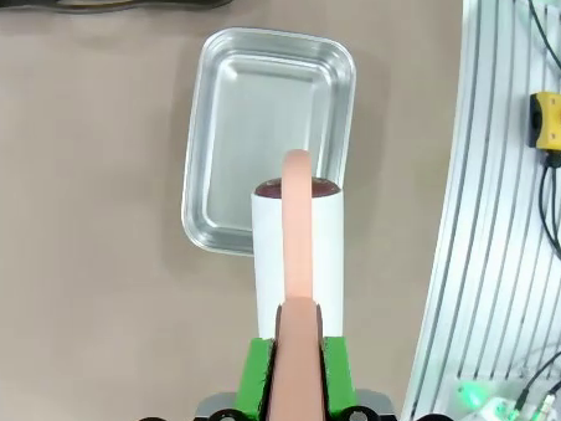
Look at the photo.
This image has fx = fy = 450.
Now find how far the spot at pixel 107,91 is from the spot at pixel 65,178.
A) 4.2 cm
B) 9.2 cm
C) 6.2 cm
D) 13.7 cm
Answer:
B) 9.2 cm
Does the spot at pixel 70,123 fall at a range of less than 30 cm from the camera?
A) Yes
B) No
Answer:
B) No
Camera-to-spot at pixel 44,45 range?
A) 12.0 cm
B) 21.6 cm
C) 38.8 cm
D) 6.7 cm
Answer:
C) 38.8 cm
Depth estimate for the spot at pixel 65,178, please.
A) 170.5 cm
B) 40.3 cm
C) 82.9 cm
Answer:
B) 40.3 cm
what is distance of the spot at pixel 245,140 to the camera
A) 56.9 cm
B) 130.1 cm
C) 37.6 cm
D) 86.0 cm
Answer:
C) 37.6 cm
